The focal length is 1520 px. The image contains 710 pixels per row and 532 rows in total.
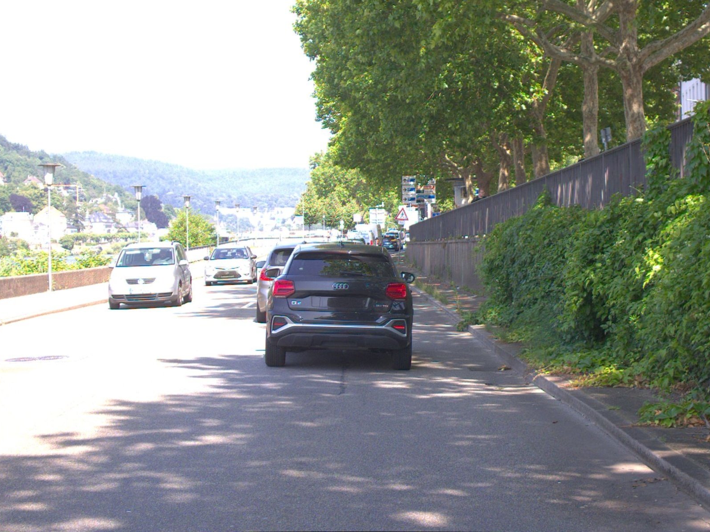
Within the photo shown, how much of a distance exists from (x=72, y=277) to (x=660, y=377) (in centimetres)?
3990

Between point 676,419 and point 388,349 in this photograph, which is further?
point 388,349

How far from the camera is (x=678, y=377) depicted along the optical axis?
12.2 meters

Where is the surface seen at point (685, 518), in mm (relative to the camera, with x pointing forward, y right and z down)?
(8646, 1878, 1426)

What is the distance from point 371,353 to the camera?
1783 centimetres

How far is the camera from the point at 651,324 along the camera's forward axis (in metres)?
14.3

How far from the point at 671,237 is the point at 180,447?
5361 millimetres

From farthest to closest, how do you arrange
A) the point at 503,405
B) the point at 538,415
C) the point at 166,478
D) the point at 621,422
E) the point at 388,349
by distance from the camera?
the point at 388,349 > the point at 503,405 > the point at 538,415 > the point at 621,422 > the point at 166,478

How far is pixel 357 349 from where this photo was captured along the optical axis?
1784 centimetres

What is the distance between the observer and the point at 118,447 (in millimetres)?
11531

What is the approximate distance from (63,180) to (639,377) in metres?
37.9

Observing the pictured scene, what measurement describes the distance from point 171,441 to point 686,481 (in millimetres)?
4167

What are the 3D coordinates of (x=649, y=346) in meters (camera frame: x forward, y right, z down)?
(14.25, 2.76, 0.75)

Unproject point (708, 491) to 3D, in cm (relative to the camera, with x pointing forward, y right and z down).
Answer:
(878, 204, 129)

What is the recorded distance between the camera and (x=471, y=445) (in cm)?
1162

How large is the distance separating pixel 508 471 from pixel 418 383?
680 cm

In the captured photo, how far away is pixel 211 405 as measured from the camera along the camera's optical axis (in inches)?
561

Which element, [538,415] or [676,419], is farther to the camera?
[538,415]

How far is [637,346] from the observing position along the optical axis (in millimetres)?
15304

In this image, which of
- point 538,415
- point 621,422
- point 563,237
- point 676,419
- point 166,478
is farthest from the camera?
point 563,237

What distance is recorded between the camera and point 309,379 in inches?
667

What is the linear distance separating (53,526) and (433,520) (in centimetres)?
212

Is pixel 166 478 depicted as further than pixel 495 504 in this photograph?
Yes
